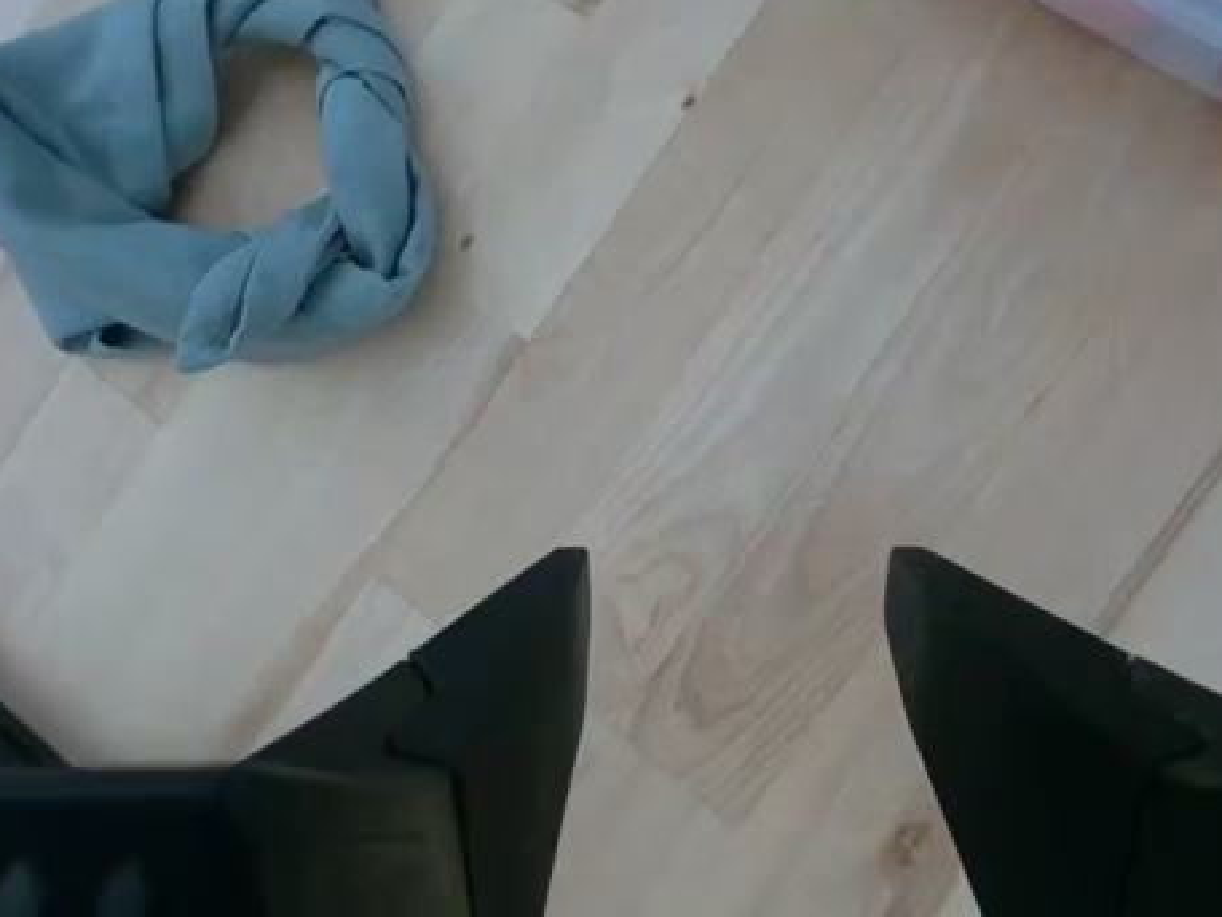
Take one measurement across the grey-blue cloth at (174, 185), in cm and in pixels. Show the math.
True size ≈ 12.7 cm
Opposite edges: (1, 243), (411, 106)
Size in the image = √((411 − 1)² + (243 − 106)²) = 432 px
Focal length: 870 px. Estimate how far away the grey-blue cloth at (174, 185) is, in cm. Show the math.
Distance from the camera = focal length × true size ÷ size in the image = 870 × 12.7 ÷ 432 = 25.6 cm
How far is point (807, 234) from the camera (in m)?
0.27
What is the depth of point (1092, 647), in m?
0.08
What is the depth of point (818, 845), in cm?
25.3
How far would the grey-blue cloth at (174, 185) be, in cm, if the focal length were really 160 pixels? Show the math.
Distance from the camera = focal length × true size ÷ size in the image = 160 × 12.7 ÷ 432 = 4.7 cm
